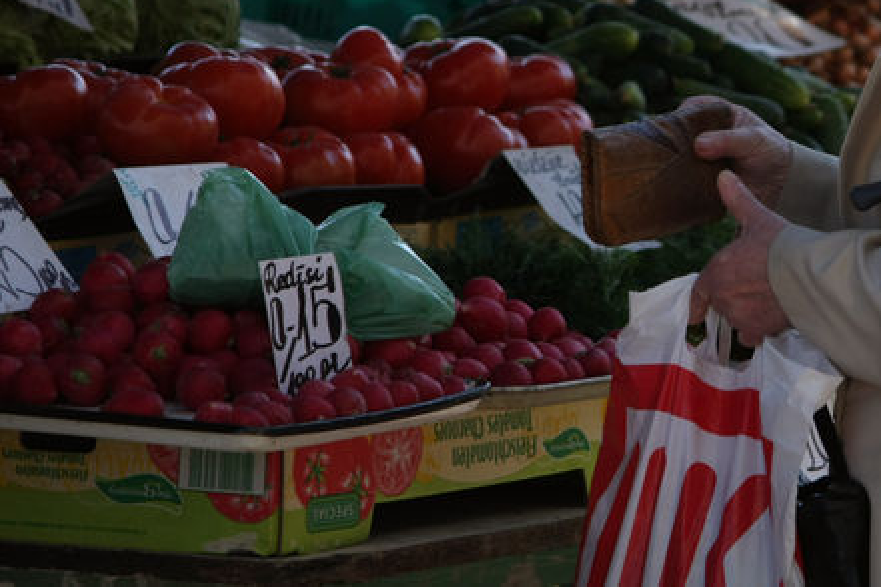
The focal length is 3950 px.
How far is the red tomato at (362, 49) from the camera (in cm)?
722.7
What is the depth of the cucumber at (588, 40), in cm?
812.5
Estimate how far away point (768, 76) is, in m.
8.352
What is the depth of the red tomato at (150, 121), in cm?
643.7
